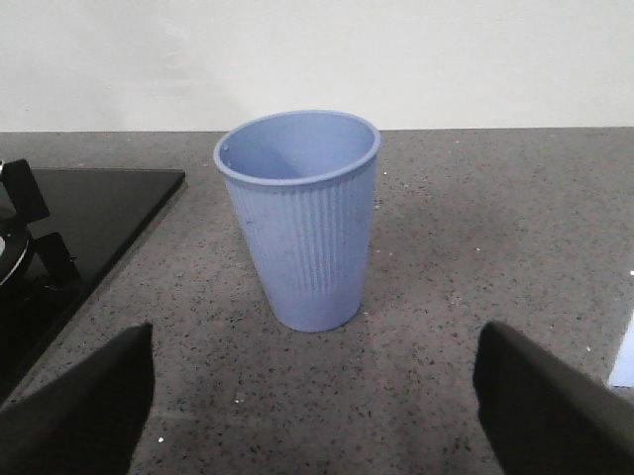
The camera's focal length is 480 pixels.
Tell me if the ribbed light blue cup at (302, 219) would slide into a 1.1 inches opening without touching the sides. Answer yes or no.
no

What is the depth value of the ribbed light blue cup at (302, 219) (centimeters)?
The ribbed light blue cup at (302, 219) sits about 21.5 centimeters away.

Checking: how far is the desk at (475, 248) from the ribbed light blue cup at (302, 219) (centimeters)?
They're about 16.0 centimeters apart.

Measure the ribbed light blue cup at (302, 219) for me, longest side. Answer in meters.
It's about 0.118 meters long.

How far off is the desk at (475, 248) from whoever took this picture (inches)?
Approximately 12.9 inches.

